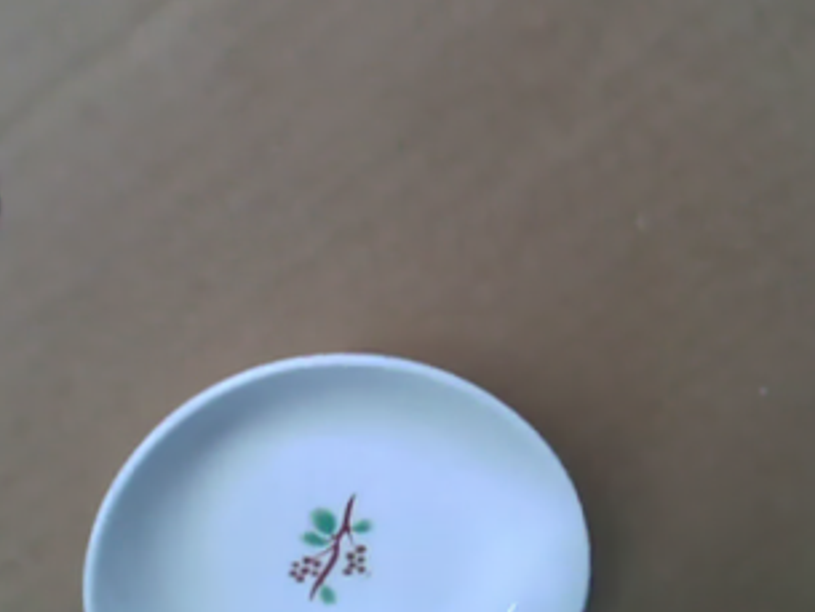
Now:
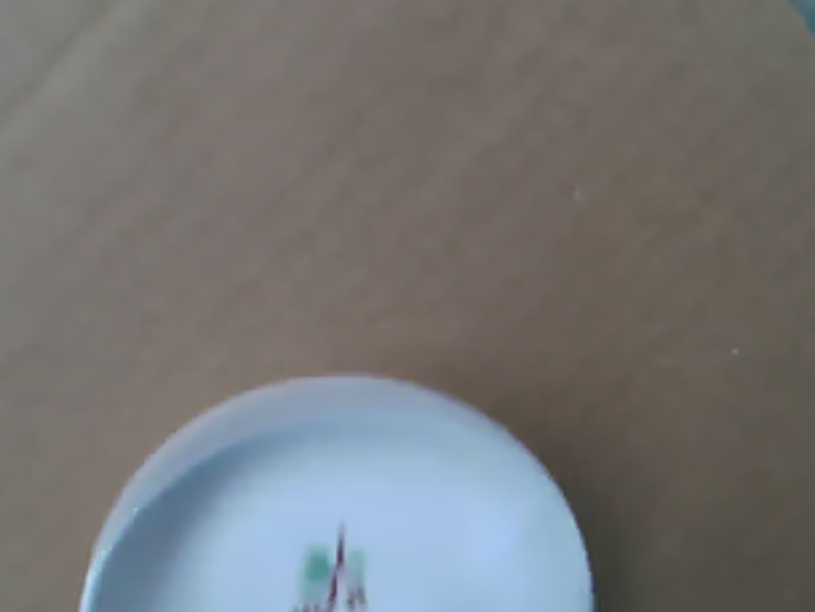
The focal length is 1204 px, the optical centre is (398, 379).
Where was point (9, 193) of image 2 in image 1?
[74, 142]
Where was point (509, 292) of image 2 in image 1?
[554, 307]
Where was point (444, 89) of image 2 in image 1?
[526, 100]
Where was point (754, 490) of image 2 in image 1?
[754, 524]
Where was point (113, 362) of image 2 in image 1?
[153, 321]
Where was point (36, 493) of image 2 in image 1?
[58, 437]
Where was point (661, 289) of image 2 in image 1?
[702, 324]
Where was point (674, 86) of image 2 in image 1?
[752, 129]
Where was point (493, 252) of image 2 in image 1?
[545, 266]
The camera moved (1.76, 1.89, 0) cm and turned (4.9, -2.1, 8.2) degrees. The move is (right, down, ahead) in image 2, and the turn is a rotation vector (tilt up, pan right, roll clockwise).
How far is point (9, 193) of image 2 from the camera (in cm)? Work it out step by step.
Match in image 1: (74, 142)
Lens distortion: small
With the camera's turn undone = (74, 142) rotated by (-4.9, 2.1, -8.2) degrees = (102, 293)
Disparity in y = 293 − 193 = 100 px
Pixels from centre = 293 − 379 = -86 px
Depth = (focal length × move down − pixels from centre × move ahead) / disparity = (1204 × 1.89 − (-86) × 0) / 100 = (2275.56 − 0) / 100 = 2275.56 / 100 = 22.8 cm
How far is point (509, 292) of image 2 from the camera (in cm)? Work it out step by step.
Match in image 1: (554, 307)
Lens distortion: small
With the camera's turn undone = (554, 307) rotated by (-4.9, 2.1, -8.2) degrees = (594, 385)
Disparity in y = 385 − 292 = 93 px
Pixels from centre = 385 − 379 = 6 px
Depth = (focal length × move down − pixels from centre × move ahead) / disparity = (1204 × 1.89 − 6 × 0) / 93 = (2275.56 − 0) / 93 = 2275.56 / 93 = 24.5 cm
